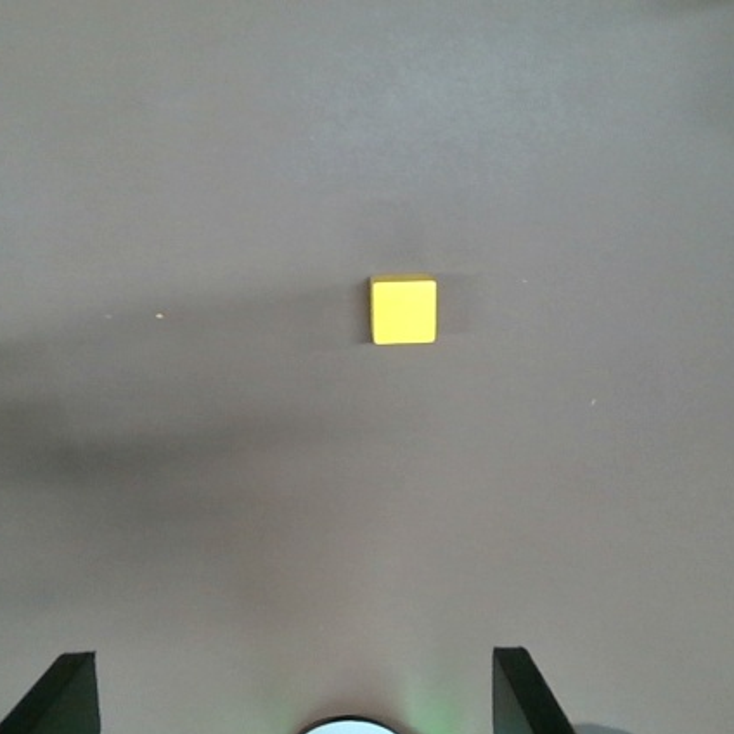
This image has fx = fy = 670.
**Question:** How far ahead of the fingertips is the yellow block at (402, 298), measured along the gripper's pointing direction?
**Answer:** about 15.0 in

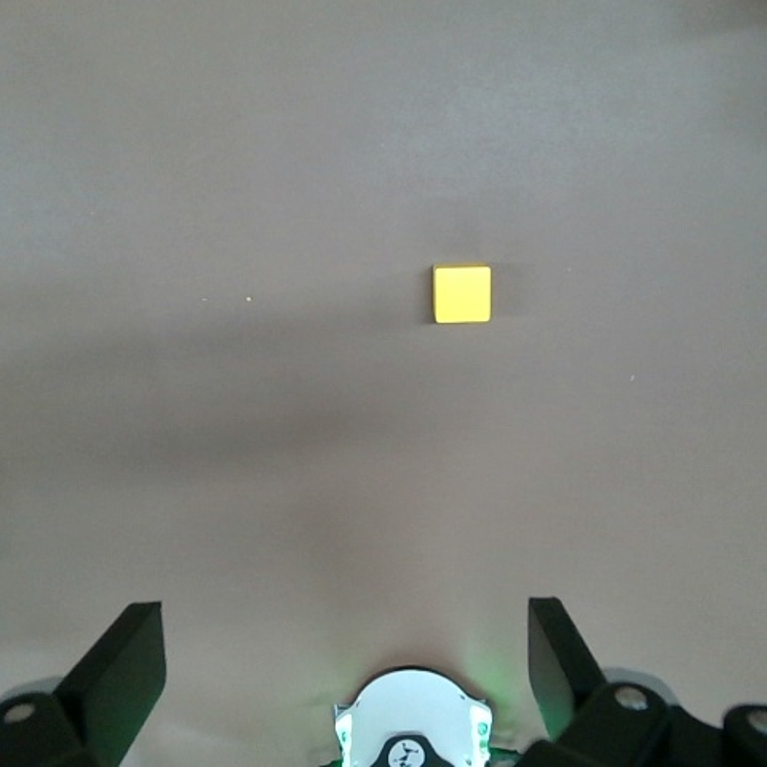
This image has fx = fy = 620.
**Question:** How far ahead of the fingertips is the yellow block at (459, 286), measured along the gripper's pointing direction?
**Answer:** about 16.1 in

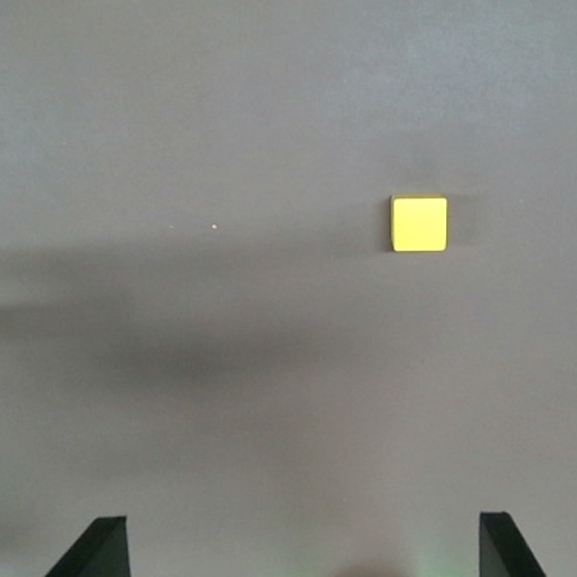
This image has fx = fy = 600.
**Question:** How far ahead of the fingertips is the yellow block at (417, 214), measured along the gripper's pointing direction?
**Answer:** about 16.2 in

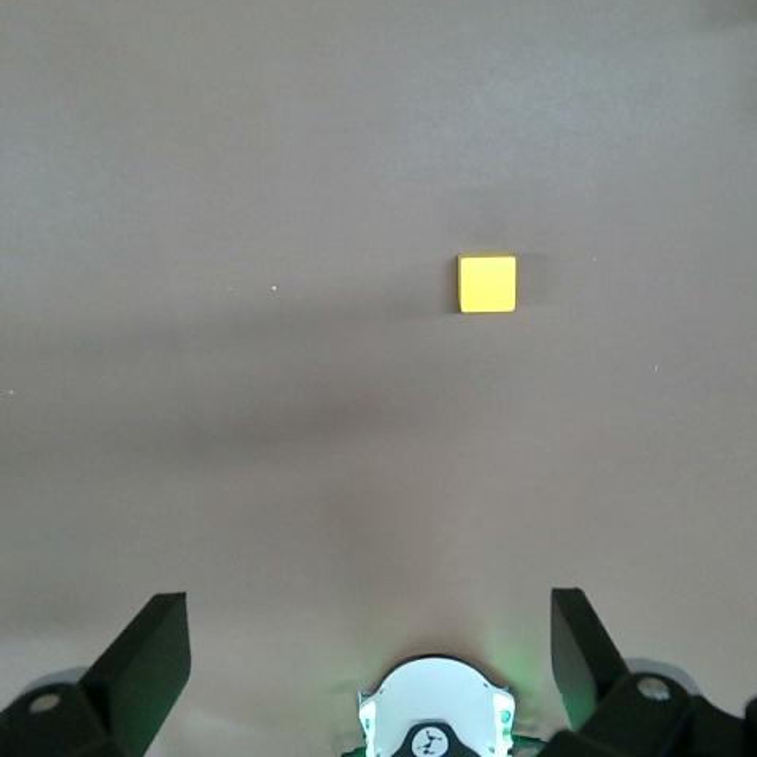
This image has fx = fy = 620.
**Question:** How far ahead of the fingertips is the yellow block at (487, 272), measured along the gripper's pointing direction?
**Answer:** about 16.1 in

